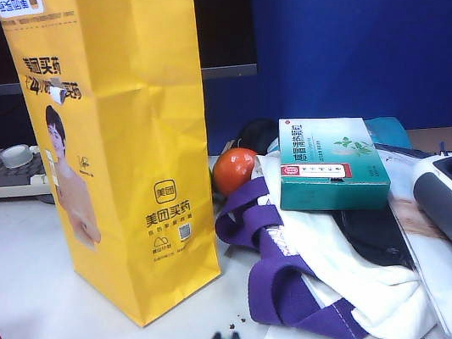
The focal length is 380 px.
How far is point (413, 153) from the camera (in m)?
0.52
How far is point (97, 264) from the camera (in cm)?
37.3
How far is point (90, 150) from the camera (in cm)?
29.8
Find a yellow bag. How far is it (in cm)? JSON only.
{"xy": [105, 57], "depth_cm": 27.2}
